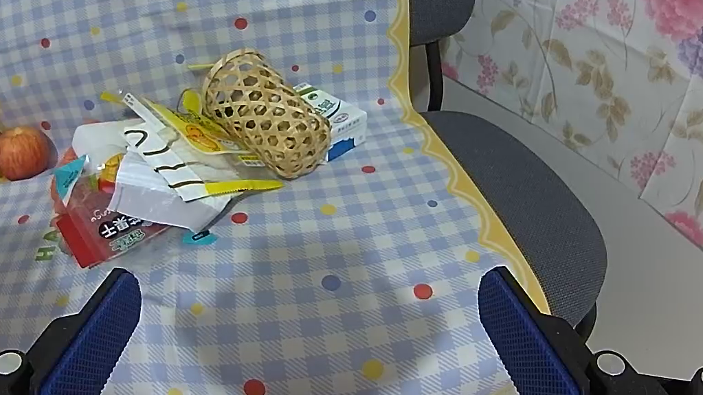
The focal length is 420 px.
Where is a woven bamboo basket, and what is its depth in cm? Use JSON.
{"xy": [266, 117], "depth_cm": 40.2}
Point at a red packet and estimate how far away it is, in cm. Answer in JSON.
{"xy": [112, 231], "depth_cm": 32.6}
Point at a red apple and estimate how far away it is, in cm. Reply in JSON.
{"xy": [23, 154], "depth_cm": 45.1}
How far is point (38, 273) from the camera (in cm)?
33.1
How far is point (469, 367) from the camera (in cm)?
26.6
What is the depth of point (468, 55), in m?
0.67
